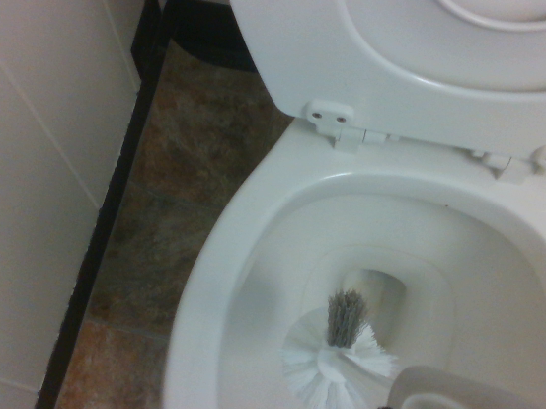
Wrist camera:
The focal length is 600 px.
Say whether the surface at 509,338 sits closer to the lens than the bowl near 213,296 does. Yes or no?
No.
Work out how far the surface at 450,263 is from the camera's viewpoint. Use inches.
25.5 inches.
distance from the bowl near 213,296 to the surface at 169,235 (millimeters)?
476 millimeters.
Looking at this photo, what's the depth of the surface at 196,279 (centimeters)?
46.7 centimeters.
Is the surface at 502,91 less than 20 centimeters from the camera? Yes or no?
No.
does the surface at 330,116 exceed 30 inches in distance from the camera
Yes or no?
No.
